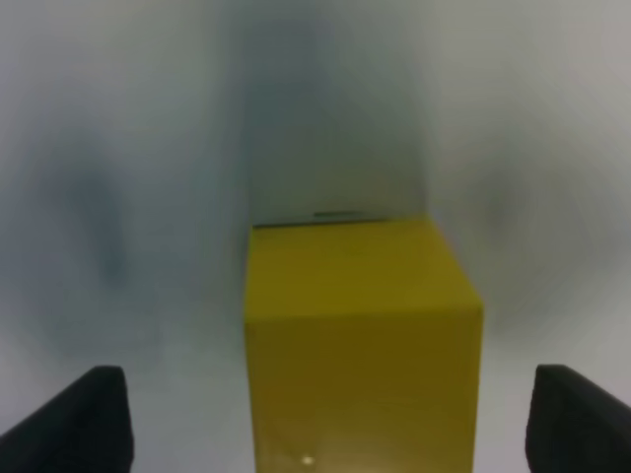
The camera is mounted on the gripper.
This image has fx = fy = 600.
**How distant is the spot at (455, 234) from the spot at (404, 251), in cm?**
1.9

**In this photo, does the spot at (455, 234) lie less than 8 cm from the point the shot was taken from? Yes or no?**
No.

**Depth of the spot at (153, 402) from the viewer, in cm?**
13.1

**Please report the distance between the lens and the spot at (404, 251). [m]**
0.109

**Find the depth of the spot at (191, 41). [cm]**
10.7

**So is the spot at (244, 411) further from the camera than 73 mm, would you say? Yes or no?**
Yes.

